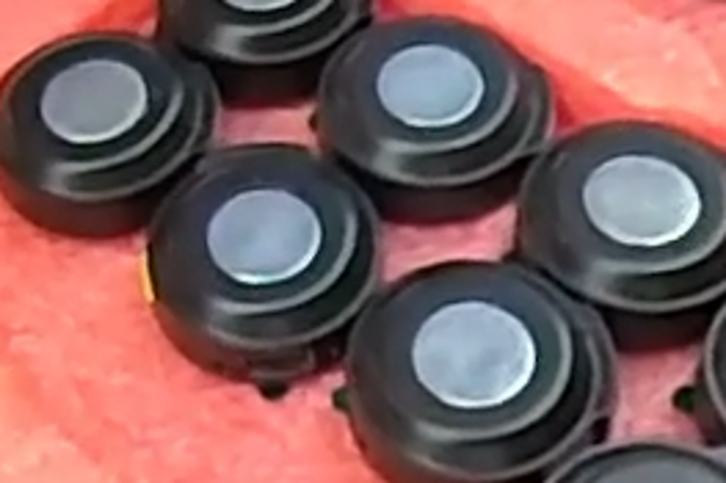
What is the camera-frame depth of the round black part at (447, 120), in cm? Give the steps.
Edges: (313, 118), (553, 118)
Actual span across the line of sight ≈ 3.3 cm
Span in the image = 553 - 313 = 240 px
Focal length ≈ 1700 px
Depth = focal length · actual span / span in the image = 1700 · 3.3 / 240 = 23.4 cm
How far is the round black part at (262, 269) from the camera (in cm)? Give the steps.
Edges: (267, 143), (268, 395)
Actual span across the line of sight ≈ 3.2 cm
Span in the image = √((268 - 267)² + (395 - 143)²) = 252 px
Depth = focal length · actual span / span in the image = 1700 · 3.2 / 252 = 21.6 cm
